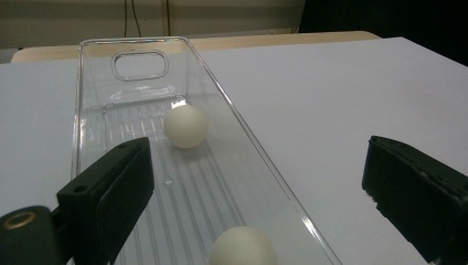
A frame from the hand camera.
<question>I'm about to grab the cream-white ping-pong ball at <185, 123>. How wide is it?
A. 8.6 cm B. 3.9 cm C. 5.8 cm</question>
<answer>B</answer>
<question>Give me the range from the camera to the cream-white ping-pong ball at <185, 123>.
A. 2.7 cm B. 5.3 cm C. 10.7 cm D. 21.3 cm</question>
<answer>D</answer>
